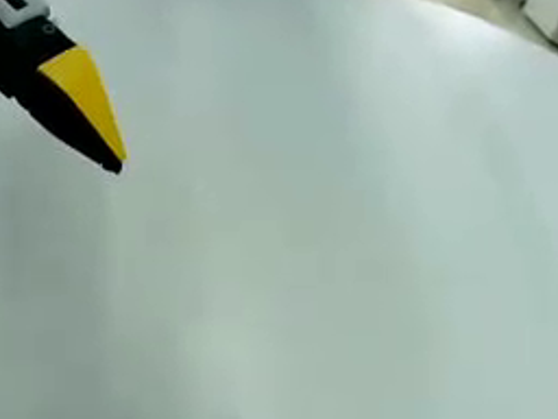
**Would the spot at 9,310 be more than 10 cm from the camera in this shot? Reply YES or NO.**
YES

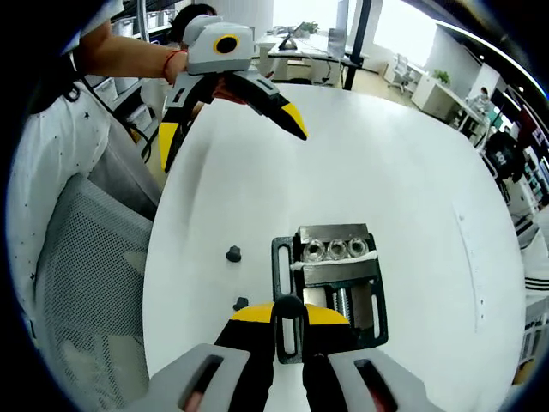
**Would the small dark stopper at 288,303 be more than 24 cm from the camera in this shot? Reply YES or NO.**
NO

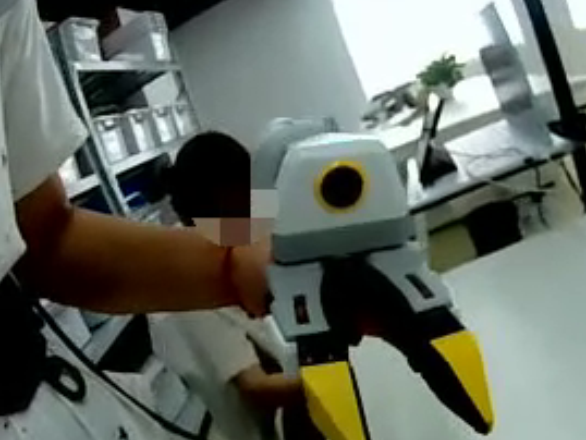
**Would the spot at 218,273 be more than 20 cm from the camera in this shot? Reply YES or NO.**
YES

